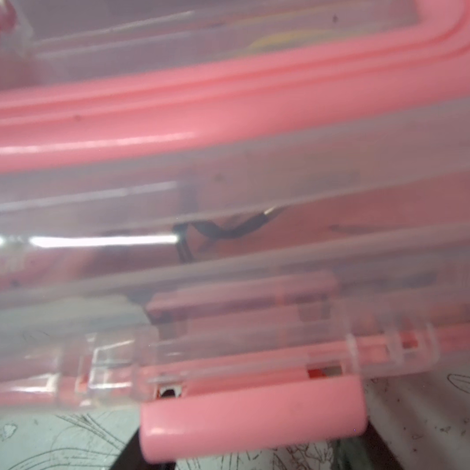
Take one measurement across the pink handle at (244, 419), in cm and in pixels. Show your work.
Actual size ≈ 4.7 cm
Edges: (139, 433), (365, 403)
Apparent size = √((365 − 139)² + (433 − 403)²) = 228 px
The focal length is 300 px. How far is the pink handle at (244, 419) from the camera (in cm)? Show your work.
Depth = focal length × actual size / apparent size = 300 × 4.7 / 228 = 6.2 cm
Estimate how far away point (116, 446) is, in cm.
13.5
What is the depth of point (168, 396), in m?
0.069
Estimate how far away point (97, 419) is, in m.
0.140
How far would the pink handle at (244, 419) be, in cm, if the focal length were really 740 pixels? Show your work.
Depth = focal length × actual size / apparent size = 740 × 4.7 / 228 = 15.3 cm
